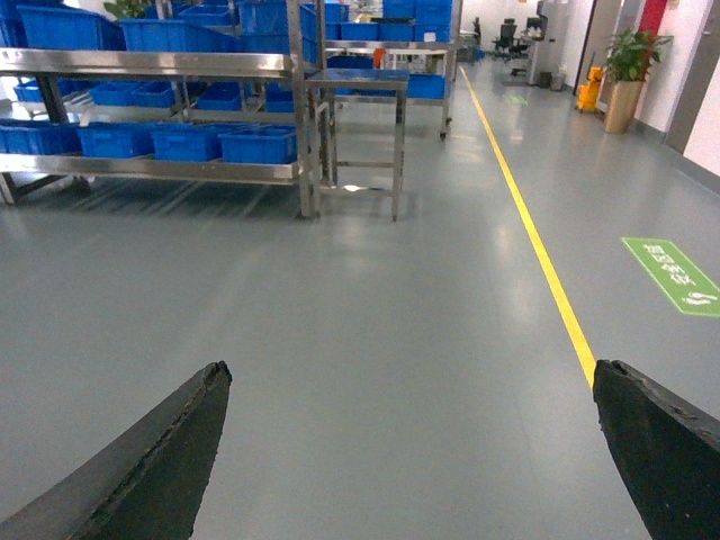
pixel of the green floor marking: [674, 276]
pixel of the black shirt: No black shirt in this image
